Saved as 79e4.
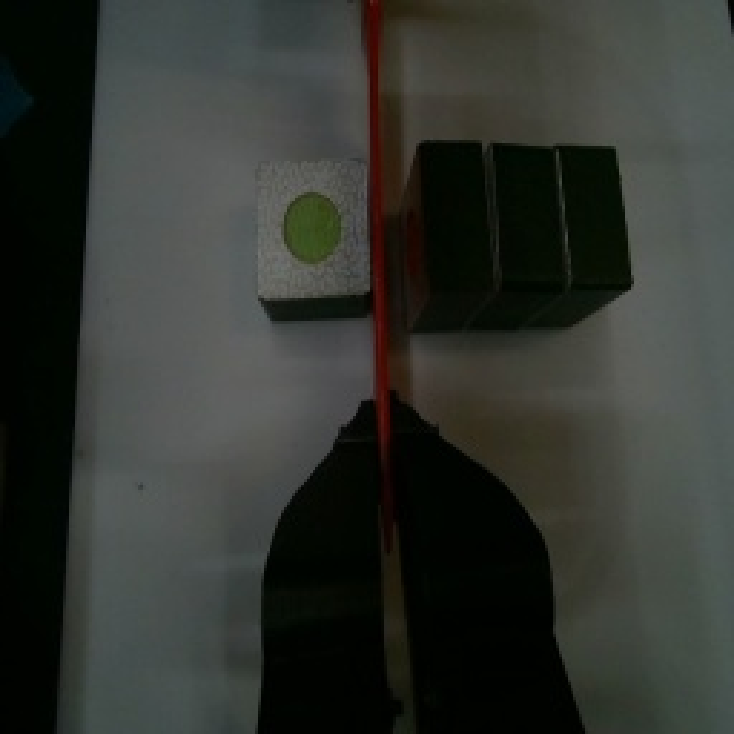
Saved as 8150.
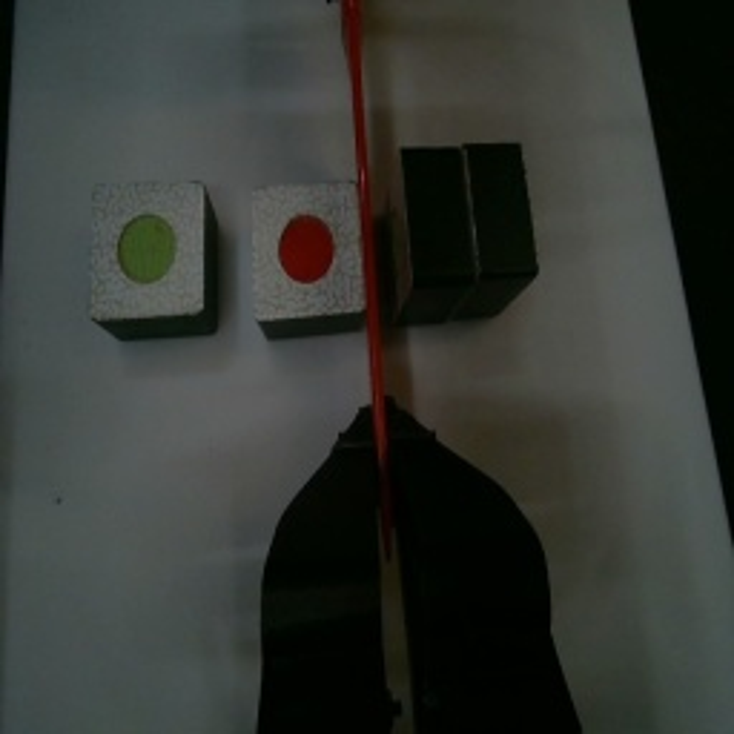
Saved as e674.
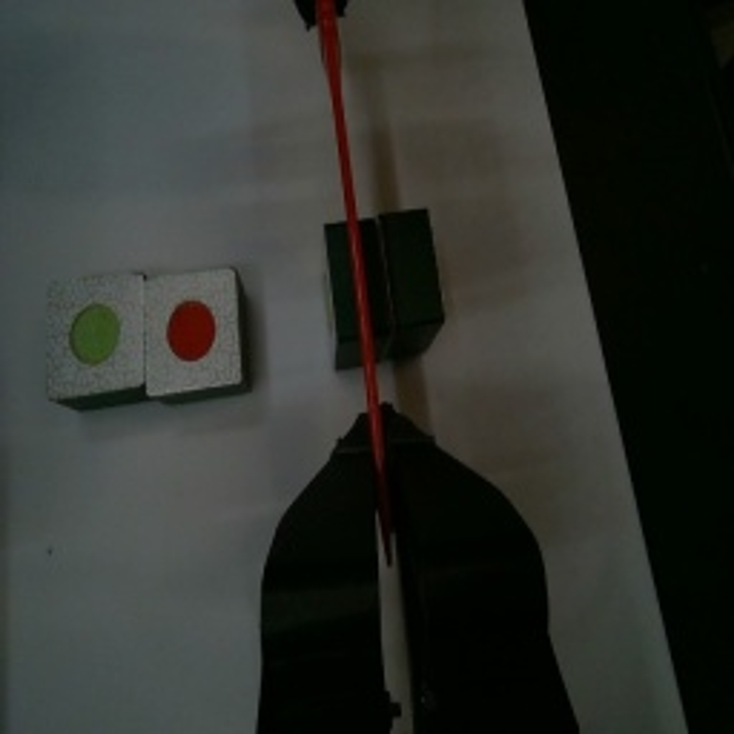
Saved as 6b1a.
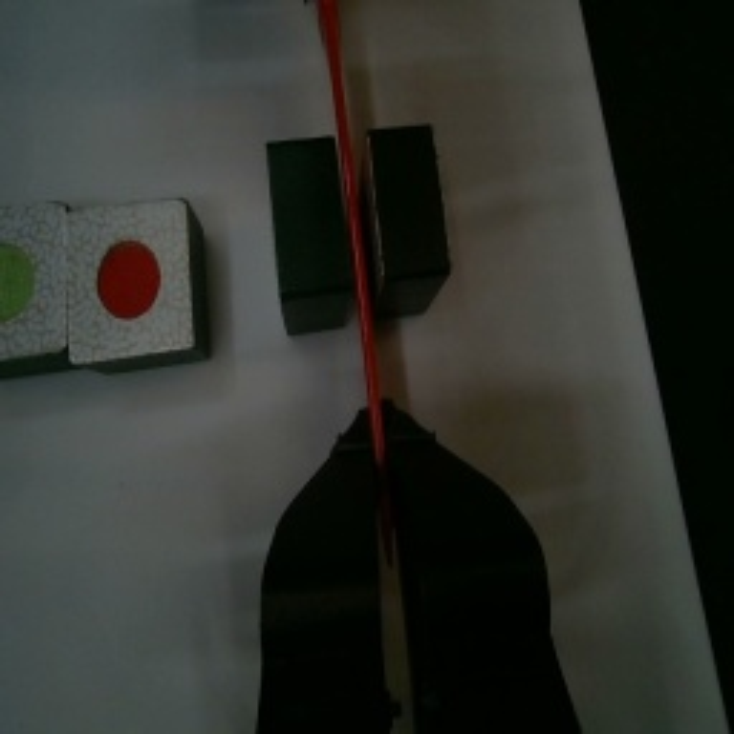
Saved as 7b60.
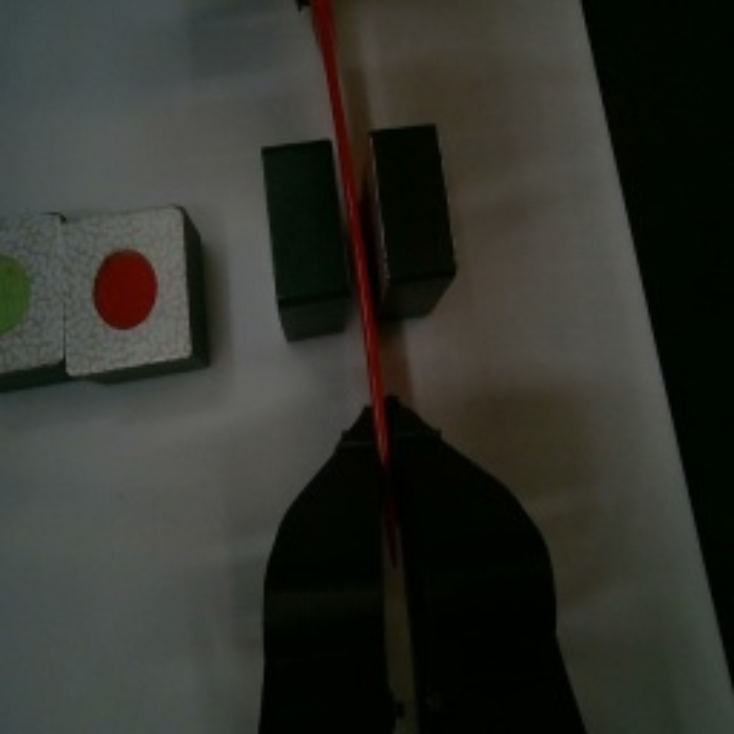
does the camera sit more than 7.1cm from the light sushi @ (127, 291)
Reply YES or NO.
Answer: YES
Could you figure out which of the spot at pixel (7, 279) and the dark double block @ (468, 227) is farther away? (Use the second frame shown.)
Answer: It's the spot at pixel (7, 279).
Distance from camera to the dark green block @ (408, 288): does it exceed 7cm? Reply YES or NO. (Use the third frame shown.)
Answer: YES
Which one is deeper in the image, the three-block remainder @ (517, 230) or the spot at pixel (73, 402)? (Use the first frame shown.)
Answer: Probably the spot at pixel (73, 402).
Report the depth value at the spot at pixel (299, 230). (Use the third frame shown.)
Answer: It's roughly 19.7cm from the lens.
